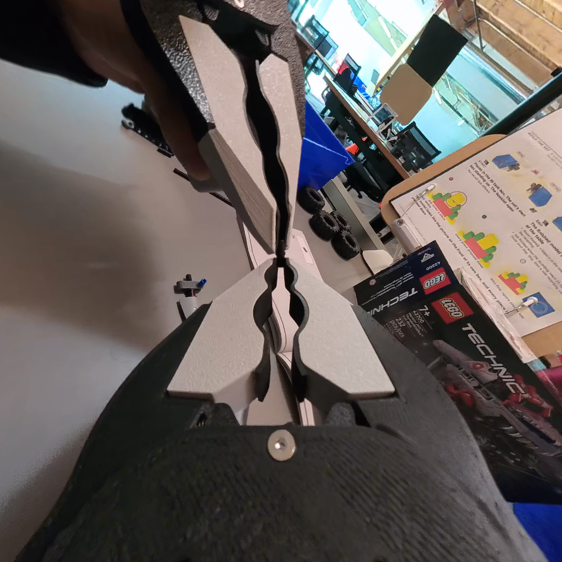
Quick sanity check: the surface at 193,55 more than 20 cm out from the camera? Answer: no
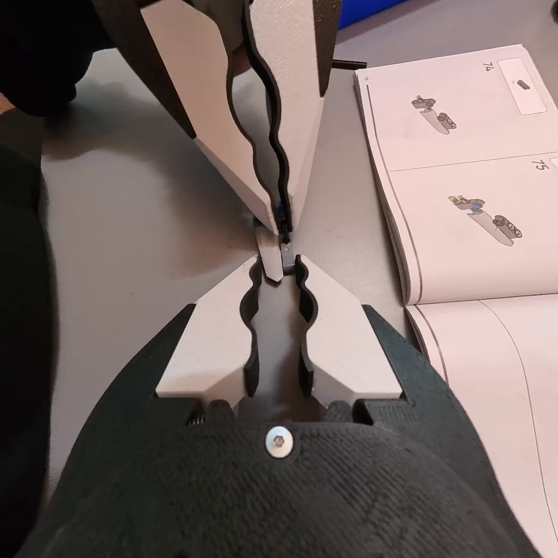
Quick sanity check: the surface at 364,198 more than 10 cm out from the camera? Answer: yes
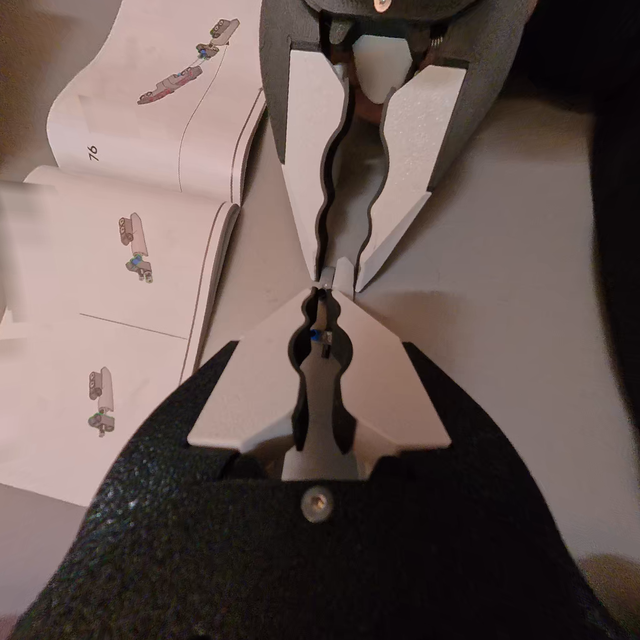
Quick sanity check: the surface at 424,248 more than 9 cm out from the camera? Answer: yes
